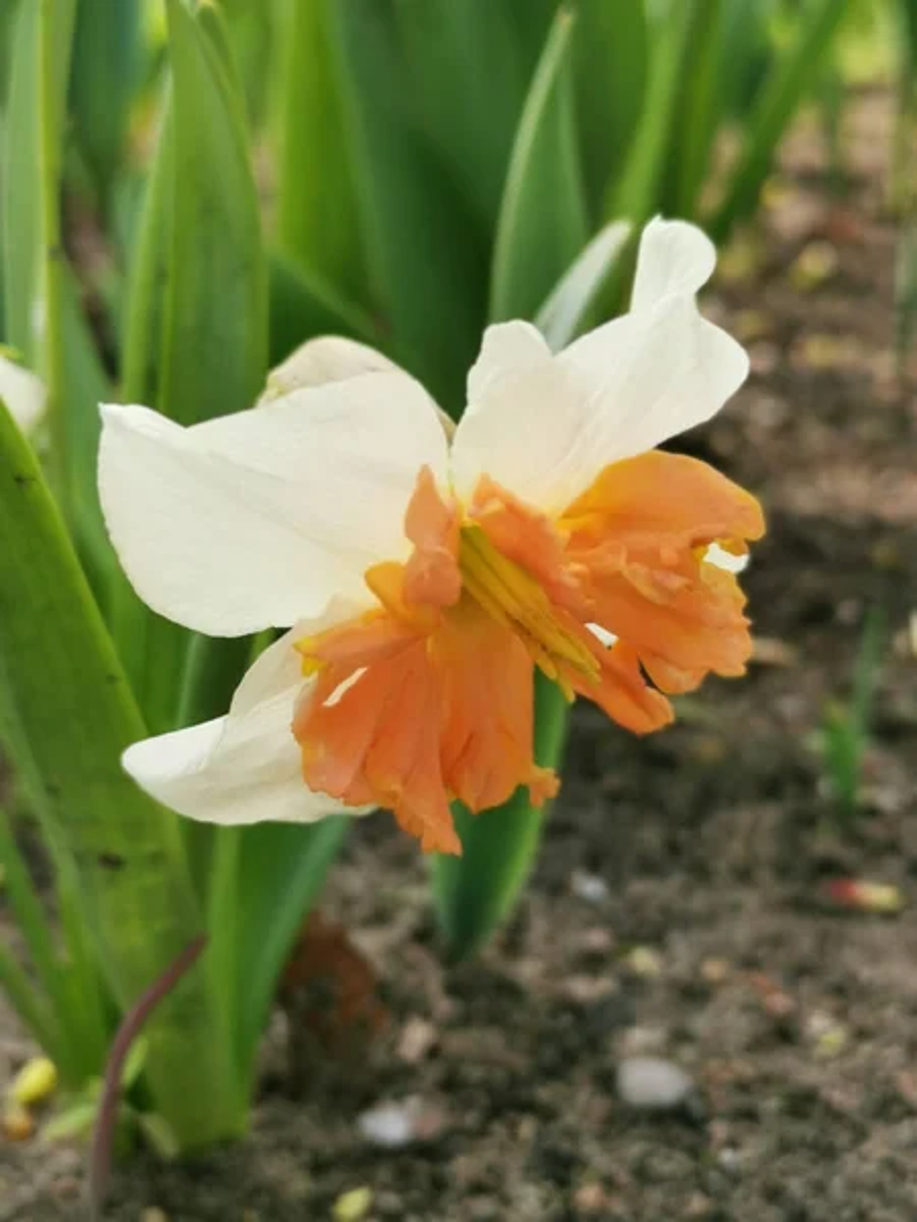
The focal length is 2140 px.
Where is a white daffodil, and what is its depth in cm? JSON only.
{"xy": [443, 557], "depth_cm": 23.4}
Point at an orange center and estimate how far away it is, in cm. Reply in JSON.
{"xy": [514, 620], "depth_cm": 24.7}
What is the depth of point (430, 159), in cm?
41.3
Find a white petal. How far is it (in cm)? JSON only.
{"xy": [267, 500], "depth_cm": 24.2}
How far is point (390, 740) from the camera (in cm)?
24.8
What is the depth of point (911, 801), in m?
0.464
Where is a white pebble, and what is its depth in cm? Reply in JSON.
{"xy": [653, 1084], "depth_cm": 37.8}
